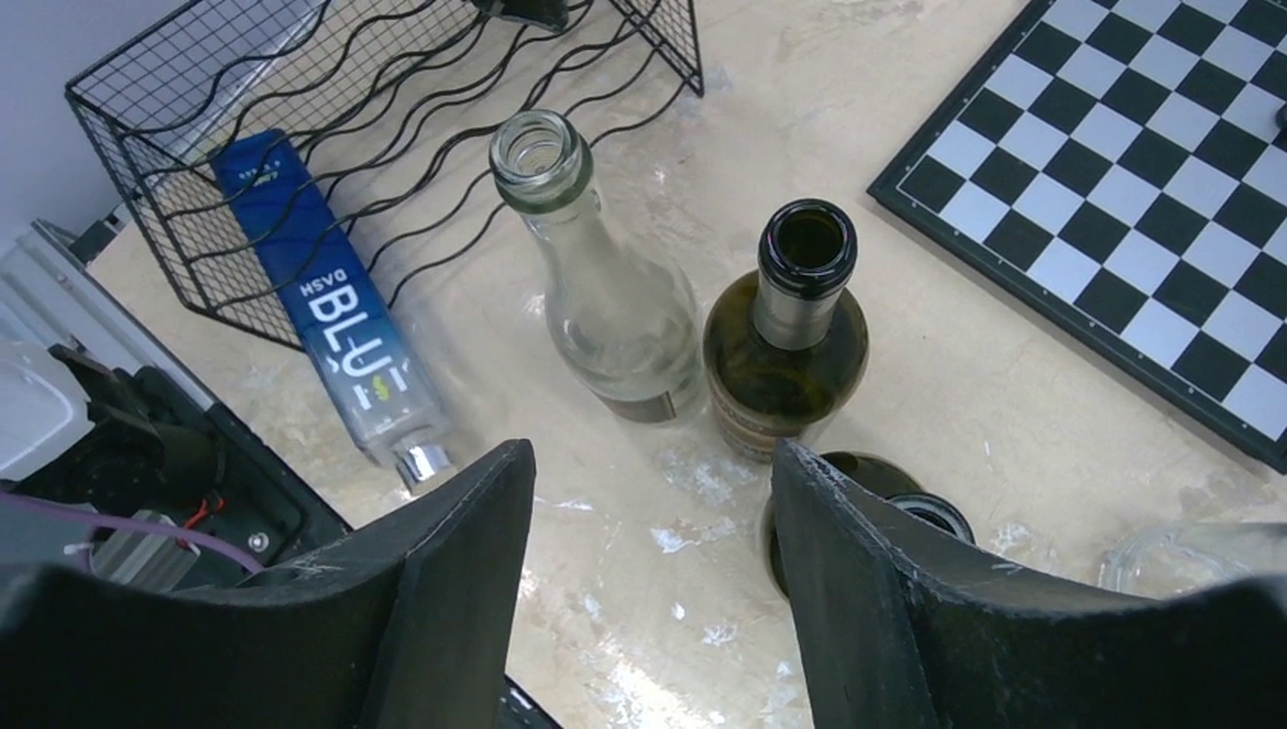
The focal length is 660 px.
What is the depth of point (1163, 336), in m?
0.43
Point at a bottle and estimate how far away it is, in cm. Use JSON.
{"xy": [783, 345], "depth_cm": 25.3}
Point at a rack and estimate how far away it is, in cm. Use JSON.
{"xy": [360, 75], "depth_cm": 58.6}
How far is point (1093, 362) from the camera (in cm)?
45.1
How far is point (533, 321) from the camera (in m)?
0.51
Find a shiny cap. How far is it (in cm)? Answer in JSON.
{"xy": [422, 462], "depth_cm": 43.4}
